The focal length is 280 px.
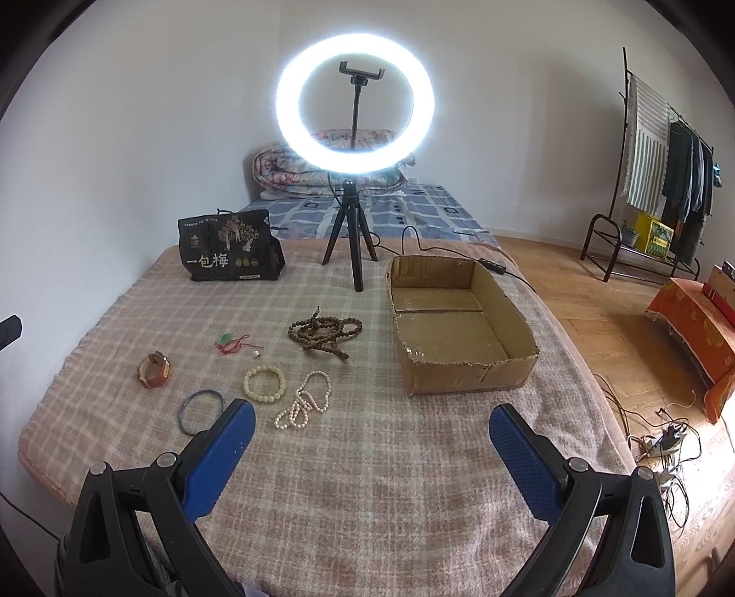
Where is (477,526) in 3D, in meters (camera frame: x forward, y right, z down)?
(0.194, 0.099, 0.190)

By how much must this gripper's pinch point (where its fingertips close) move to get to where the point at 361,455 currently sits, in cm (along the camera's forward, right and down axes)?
(13.6, -1.0, 10.3)

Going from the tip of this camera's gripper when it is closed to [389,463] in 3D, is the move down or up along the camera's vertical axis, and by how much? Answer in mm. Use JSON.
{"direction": "down", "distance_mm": 108}

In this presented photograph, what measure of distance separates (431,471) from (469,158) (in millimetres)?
1817

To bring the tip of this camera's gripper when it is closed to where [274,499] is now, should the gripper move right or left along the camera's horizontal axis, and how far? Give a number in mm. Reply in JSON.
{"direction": "left", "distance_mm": 93}

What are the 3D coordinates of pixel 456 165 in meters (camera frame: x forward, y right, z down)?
(1.547, 0.551, -0.978)

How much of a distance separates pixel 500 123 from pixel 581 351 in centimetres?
143.9

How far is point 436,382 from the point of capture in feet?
0.987

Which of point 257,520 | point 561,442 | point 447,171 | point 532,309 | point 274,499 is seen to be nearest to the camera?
point 257,520

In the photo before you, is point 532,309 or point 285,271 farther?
point 285,271

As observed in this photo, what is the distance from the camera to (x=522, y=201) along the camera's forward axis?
163.0cm

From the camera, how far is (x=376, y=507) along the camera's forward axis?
0.220 meters

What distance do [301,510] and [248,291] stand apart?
0.418m

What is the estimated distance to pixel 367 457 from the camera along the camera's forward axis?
0.864 feet

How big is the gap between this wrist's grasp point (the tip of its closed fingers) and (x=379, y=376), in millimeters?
227

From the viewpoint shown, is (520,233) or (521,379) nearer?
(521,379)

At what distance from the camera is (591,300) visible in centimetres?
115.9

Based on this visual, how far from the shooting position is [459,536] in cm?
18.9

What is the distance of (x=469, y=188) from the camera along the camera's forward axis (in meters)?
1.631

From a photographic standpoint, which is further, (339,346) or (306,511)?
(339,346)

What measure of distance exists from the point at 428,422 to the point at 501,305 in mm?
222

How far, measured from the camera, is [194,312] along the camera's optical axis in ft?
1.506

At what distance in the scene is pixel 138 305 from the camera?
1.552ft

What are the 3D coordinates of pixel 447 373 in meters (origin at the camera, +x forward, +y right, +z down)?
(0.290, 0.082, 0.058)

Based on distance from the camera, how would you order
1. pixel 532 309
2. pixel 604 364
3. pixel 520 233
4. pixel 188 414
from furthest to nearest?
pixel 520 233 > pixel 604 364 > pixel 532 309 > pixel 188 414

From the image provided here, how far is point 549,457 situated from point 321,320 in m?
0.398

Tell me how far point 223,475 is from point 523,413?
1.097ft
